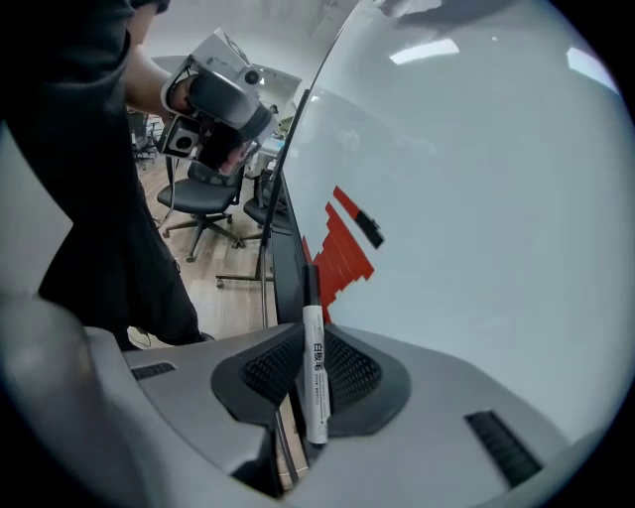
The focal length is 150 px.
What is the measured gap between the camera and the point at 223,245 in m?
1.14

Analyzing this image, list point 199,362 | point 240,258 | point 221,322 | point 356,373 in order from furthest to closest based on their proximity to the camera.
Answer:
point 240,258, point 221,322, point 356,373, point 199,362

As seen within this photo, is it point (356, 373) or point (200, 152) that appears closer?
point (356, 373)

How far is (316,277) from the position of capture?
0.12 metres

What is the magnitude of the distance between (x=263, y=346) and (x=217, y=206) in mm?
1117

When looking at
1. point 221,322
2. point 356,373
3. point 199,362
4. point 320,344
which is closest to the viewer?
point 199,362

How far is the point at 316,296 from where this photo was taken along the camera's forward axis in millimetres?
111

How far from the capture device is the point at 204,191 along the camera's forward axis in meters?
0.88

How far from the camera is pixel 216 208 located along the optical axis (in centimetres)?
88.9

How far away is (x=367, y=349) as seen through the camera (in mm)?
68

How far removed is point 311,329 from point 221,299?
110.1 cm

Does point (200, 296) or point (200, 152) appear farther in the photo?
point (200, 296)

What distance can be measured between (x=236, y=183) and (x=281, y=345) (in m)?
1.33

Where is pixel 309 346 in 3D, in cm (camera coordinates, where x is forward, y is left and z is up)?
(9.9, 0.8, -7.0)

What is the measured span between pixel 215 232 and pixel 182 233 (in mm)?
297

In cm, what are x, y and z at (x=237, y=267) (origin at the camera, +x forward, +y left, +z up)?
(109.8, 64.7, -12.2)

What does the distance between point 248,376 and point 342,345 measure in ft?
0.18

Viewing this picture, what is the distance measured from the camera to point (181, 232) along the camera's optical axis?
1003mm

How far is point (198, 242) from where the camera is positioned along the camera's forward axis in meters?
1.04

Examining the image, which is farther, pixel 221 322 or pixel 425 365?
pixel 221 322

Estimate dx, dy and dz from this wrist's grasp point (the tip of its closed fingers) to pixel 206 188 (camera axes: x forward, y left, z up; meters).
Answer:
(0.808, 0.832, 0.531)

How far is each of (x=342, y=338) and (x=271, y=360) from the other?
43mm

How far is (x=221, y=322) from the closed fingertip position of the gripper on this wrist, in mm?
1056

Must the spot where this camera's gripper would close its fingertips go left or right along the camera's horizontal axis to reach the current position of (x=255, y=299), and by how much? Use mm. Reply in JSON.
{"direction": "left", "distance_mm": 465}

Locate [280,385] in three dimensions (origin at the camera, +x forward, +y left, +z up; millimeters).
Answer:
(73, 24, -82)

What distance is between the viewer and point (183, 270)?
34.40 inches

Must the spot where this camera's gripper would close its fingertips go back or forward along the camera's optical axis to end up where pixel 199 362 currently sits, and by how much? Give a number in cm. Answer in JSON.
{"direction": "back", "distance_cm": 6.2}
